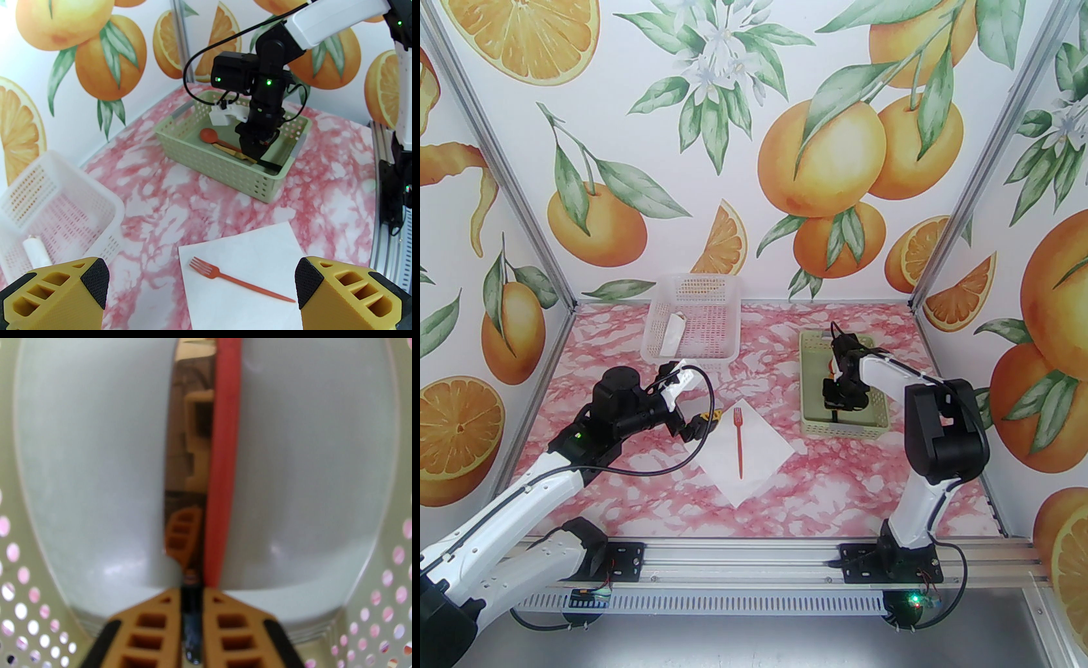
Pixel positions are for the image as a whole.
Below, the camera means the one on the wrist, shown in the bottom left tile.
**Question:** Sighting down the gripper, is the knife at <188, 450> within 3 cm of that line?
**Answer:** no

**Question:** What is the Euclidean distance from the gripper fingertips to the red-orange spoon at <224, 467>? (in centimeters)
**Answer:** around 6.2 cm

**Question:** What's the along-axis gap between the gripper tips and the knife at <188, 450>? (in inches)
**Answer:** around 0.4 in

